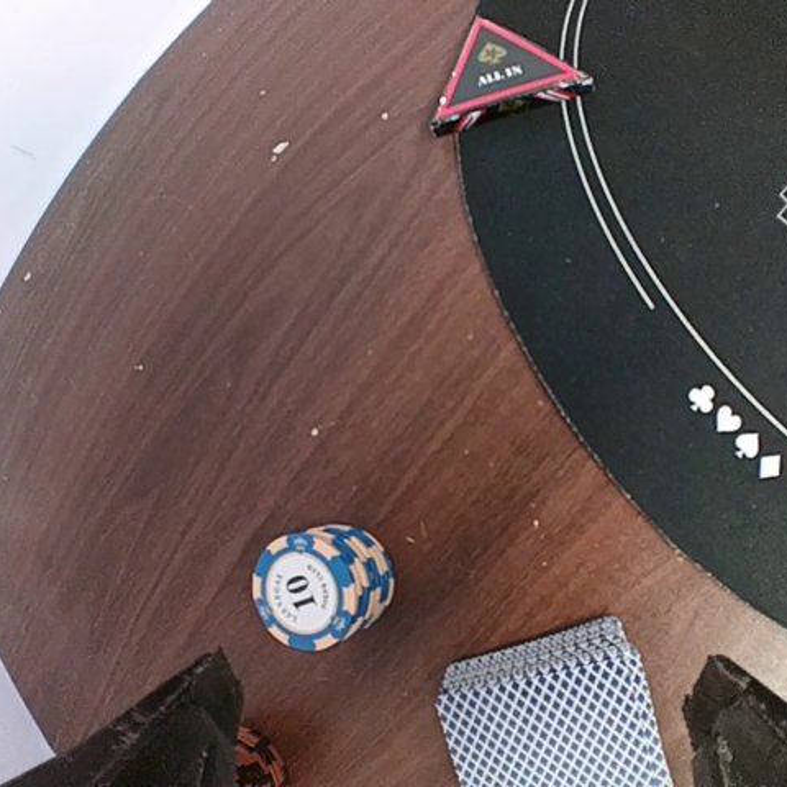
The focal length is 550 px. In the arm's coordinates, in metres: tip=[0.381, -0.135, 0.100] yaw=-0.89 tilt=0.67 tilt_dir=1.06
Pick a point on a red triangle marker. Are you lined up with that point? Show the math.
Red triangle marker: at (505, 74)
Where the gripper would land if it went straight down: (536, 616)
Error right in the image ~ -0.002 m
Error up in the image ~ 0.207 m
Image right, in the arm's axes = (cos(yaw), sin(yaw)) = (cos(-0.89), sin(-0.89)) = (0.629, -0.777)
Image up, in the arm's axes = (-sin(yaw), cos(yaw)) = (0.777, 0.629)
Move = error right * image right + error up * image up = -0.002 * (0.629, -0.777) + 0.207 * (0.777, 0.629) = (0.160, 0.132) m
New position = tip + move = (0.381, -0.135) + (0.160, 0.132) = (0.541, -0.003) m
Distance to move = sqrt(0.160**2 + 0.132**2) = 0.207 m
Lined up (within 0.02 m)? 0.207 >= 0.02, so no
